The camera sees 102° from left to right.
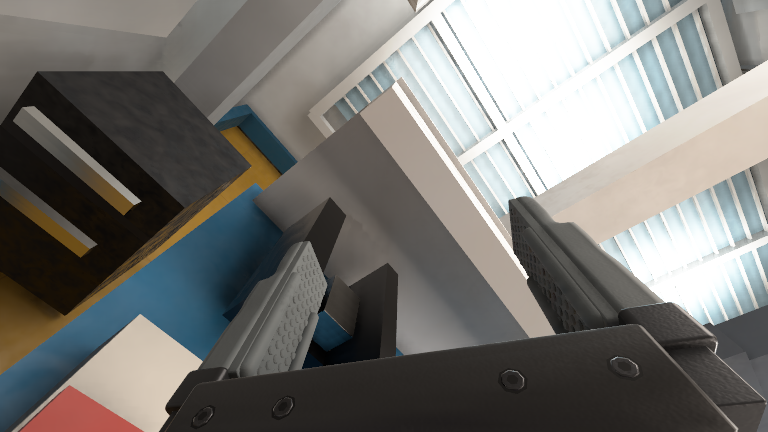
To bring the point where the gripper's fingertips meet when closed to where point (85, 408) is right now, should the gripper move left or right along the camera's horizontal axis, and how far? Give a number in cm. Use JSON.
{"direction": "left", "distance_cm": 16.8}

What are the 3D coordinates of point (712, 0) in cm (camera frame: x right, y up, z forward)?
(178.5, 117.1, 169.3)

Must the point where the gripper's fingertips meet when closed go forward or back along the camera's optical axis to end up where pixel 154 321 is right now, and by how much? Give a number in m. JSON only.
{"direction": "forward", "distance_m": 0.165}

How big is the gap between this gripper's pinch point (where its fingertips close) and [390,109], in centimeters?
19.4

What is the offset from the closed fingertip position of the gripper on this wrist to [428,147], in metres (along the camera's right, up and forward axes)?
(0.033, 0.084, 0.166)

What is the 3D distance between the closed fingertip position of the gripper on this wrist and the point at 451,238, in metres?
0.43

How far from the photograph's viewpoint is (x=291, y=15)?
0.93 meters

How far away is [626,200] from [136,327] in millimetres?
1124

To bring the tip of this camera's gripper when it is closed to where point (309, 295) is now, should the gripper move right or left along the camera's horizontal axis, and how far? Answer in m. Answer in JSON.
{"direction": "left", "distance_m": 0.046}

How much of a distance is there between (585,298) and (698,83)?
2760mm

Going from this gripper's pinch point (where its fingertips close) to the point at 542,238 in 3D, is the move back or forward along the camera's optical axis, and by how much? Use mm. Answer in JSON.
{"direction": "back", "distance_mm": 46}

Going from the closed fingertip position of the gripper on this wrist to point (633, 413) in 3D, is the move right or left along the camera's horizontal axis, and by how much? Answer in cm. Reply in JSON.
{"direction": "right", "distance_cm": 2.3}

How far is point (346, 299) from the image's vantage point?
1.510 ft

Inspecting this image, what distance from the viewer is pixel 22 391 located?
0.22m

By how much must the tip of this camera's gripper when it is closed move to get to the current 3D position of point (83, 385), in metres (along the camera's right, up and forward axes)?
(-0.205, -0.094, 0.047)

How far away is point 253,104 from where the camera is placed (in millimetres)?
2211

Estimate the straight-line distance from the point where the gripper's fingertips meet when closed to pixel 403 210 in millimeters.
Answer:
395

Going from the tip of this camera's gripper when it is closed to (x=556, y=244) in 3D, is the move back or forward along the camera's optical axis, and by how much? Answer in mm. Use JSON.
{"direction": "back", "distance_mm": 51}

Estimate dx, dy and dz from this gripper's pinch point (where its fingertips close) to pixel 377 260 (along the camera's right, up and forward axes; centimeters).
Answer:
(-2.5, -7.0, 44.1)

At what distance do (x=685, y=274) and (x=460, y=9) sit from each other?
101.70 inches
